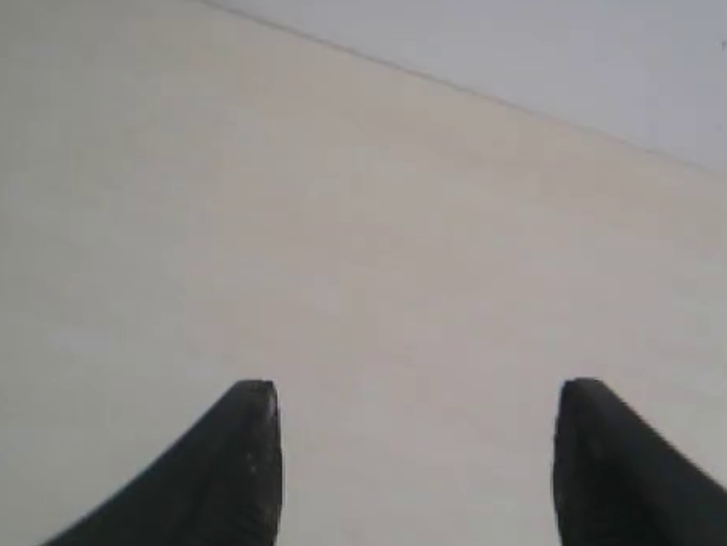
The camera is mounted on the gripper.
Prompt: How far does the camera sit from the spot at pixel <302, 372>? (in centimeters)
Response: ~30.6 centimeters

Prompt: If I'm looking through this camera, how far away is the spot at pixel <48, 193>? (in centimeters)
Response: ~31.6 centimeters

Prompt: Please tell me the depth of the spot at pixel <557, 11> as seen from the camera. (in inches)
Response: ~12.1 inches

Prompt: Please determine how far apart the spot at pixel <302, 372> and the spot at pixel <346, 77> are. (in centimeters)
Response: ~14.0 centimeters

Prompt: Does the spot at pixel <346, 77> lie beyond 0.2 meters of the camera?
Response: yes

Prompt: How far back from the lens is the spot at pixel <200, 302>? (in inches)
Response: ~12.2 inches

